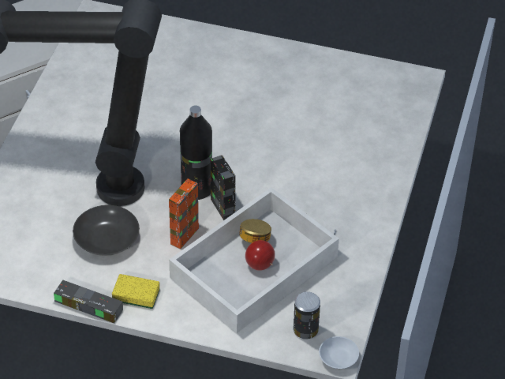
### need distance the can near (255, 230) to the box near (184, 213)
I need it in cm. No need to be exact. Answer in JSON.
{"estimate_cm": 20}

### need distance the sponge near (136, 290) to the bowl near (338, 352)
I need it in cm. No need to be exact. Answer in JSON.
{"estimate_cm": 56}

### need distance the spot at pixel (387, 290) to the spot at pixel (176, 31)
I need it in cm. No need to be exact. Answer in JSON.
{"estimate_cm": 115}

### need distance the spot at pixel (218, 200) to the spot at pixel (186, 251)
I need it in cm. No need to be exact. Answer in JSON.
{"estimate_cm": 22}

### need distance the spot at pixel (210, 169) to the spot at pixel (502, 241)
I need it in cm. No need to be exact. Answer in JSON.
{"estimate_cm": 147}

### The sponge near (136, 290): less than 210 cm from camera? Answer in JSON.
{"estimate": false}

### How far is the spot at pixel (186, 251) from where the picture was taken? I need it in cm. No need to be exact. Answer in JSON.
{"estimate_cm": 414}

